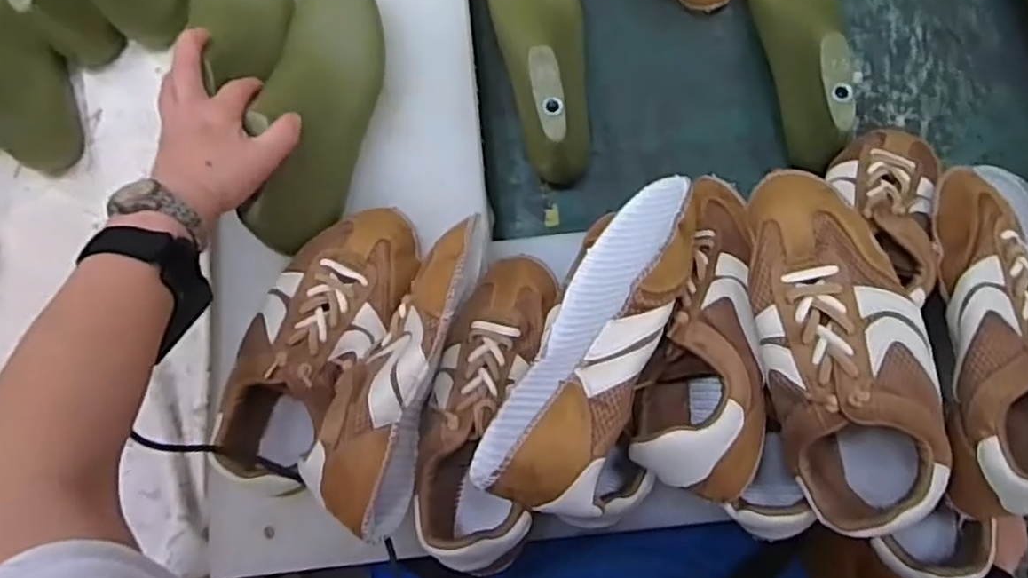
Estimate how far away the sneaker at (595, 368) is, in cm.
43.9
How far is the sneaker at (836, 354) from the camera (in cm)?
44.8
